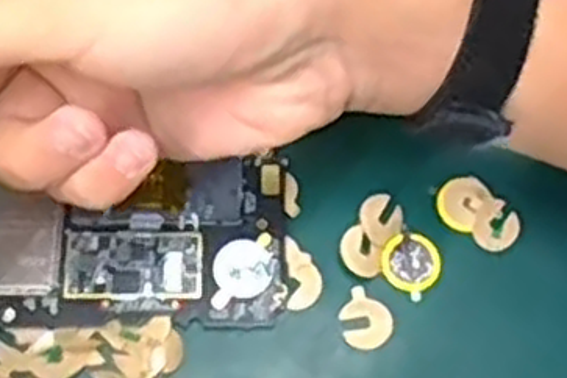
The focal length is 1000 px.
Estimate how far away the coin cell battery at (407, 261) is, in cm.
34.5
